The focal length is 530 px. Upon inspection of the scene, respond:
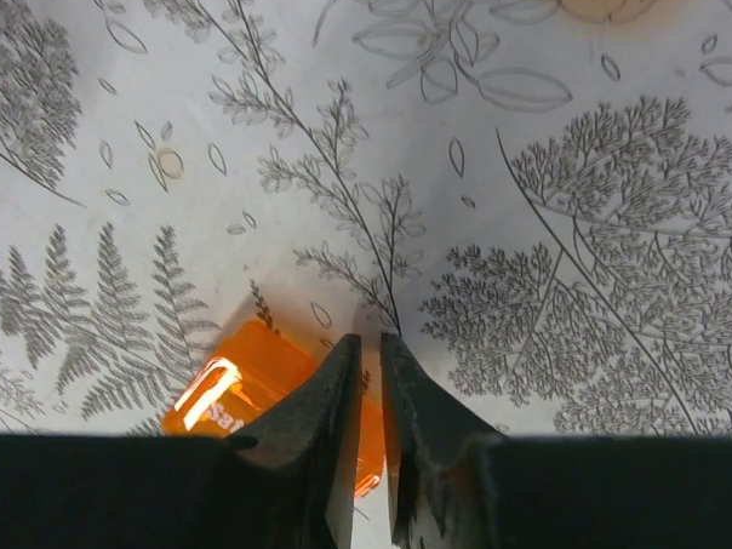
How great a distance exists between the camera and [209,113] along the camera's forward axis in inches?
5.30

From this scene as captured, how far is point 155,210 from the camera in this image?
150 mm

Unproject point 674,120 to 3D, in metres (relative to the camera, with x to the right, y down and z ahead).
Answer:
(0.067, -0.033, 0.112)

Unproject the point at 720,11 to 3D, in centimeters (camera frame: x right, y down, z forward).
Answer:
(7.1, -5.2, 10.3)

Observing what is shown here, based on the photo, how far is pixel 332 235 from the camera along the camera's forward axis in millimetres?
141

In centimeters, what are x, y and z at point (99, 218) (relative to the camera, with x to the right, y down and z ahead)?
(-7.9, -1.6, 15.6)

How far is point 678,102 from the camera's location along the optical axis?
0.111 m

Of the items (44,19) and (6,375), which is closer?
(44,19)

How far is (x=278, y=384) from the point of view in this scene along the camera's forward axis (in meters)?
0.142

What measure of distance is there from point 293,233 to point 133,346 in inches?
2.89

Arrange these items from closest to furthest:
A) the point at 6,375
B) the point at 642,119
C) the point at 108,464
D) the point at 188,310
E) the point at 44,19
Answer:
the point at 108,464, the point at 642,119, the point at 44,19, the point at 188,310, the point at 6,375

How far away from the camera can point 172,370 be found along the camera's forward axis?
175 millimetres

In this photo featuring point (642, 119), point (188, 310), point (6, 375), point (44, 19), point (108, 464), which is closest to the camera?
point (108, 464)

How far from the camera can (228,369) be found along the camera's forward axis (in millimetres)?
143

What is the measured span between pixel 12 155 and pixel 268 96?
0.082 meters

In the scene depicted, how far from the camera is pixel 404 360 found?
0.381 ft

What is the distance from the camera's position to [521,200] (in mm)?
127

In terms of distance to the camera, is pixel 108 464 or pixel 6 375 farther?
pixel 6 375

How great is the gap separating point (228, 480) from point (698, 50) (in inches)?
4.72

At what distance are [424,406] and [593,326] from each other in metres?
0.068

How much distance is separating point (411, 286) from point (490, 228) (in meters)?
0.027

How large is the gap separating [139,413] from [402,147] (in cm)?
13.5

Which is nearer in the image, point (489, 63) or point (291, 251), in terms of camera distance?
point (489, 63)
